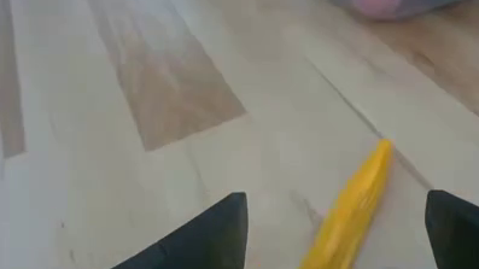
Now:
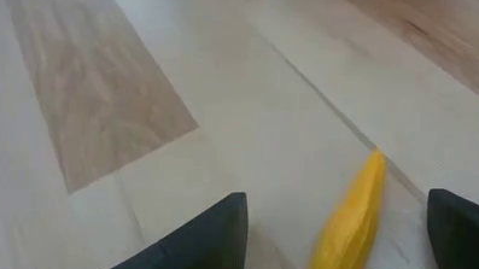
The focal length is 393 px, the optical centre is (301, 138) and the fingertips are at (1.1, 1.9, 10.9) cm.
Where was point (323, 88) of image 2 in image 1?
[348, 95]
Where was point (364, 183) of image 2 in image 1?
[375, 160]
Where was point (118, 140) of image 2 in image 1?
[185, 117]
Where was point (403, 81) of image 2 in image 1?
[413, 96]
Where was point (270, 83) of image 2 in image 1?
[305, 87]
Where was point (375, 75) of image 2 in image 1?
[390, 89]
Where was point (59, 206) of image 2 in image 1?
[139, 160]
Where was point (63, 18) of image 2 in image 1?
[138, 25]
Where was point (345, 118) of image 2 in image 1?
[363, 117]
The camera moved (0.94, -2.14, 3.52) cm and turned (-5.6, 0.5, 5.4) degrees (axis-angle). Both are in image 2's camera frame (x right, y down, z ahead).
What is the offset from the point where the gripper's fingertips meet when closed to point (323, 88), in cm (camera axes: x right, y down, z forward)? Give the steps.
Same point in image 1: (348, 95)
Lens distortion: small
Without the rotation = (348, 95) rotated by (5.6, -0.5, -5.4) degrees = (339, 52)
Disparity in y = 52 - 88 = -36 px
Pixels from centre = 52 - 138 = -86 px
Depth = (focal length * move down - pixels from centre * move ahead) / disparity = (393 * (-2.14) - (-86) * 3.52) / (-36) = (-841.02 - (-302.72)) / (-36) = -538.3 / (-36) = 15.0 cm
Right of the camera = (x - centre x) * depth / focal length = (323 - 301) * 15.0 / 393 = 0.8 cm
Down from the camera = (y - centre y) * depth / focal length = (88 - 138) * 15.0 / 393 = -1.9 cm
Offset = (right, down, depth) - fingertips = (0.8, -1.9, 15.0) - (1.1, 1.9, 10.9) = (-0.3, -3.8, 4.1) cm
Would closing now pinch that exact spot? no
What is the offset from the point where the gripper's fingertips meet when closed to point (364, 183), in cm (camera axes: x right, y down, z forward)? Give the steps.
Same point in image 1: (375, 160)
Lens distortion: small
Without the rotation = (375, 160) rotated by (5.6, -0.5, -5.4) degrees = (371, 115)
Disparity in y = 115 - 183 = -68 px
Pixels from centre = 115 - 138 = -23 px
Depth = (focal length * move down - pixels from centre * move ahead) / disparity = (393 * (-2.14) - (-23) * 3.52) / (-68) = (-841.02 - (-80.96)) / (-68) = -760.06 / (-68) = 11.2 cm
Right of the camera = (x - centre x) * depth / focal length = (364 - 301) * 11.2 / 393 = 1.8 cm
Down from the camera = (y - centre y) * depth / focal length = (183 - 138) * 11.2 / 393 = 1.3 cm
Offset = (right, down, depth) - fingertips = (1.8, 1.3, 11.2) - (1.1, 1.9, 10.9) = (0.7, -0.6, 0.3) cm
Would closing now pinch that exact spot? yes
